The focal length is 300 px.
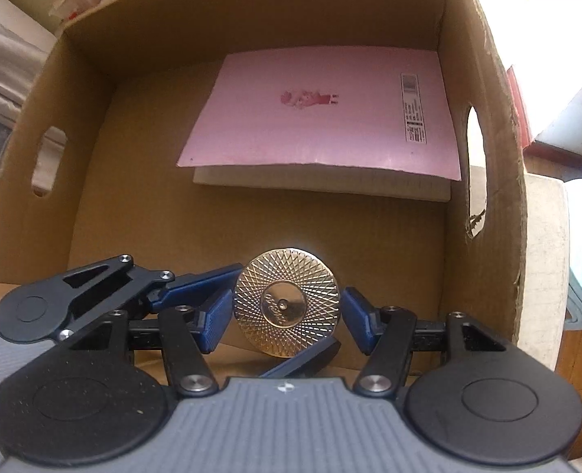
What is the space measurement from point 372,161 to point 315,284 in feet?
0.28

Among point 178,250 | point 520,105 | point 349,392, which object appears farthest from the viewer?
point 520,105

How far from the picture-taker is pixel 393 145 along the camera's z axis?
0.18 metres

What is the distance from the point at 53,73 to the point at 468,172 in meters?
0.38

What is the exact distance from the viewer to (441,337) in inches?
3.46

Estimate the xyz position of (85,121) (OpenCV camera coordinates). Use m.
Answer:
(-0.236, -0.132, 0.276)

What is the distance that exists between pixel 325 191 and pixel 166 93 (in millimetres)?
204

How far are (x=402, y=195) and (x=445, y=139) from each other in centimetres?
4.9

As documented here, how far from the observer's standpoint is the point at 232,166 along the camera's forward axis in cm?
23.0

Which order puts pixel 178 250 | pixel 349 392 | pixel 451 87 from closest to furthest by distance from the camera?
pixel 349 392 → pixel 451 87 → pixel 178 250

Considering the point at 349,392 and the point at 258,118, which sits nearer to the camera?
the point at 349,392

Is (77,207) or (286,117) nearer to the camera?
(286,117)

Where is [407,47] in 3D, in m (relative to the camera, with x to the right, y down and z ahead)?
(0.102, -0.163, 0.214)

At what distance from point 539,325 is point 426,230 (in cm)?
12.9

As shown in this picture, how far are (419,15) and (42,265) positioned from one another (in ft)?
1.38

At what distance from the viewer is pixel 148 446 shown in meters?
0.04

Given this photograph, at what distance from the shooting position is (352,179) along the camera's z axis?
207 millimetres

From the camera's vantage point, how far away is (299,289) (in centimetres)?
13.3

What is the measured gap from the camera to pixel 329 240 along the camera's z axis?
21.6cm

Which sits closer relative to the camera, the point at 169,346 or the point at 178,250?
the point at 169,346

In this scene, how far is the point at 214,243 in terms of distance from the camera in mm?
238

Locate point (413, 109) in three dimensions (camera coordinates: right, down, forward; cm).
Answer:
(8.5, -8.8, 18.8)

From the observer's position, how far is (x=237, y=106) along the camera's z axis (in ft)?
0.74
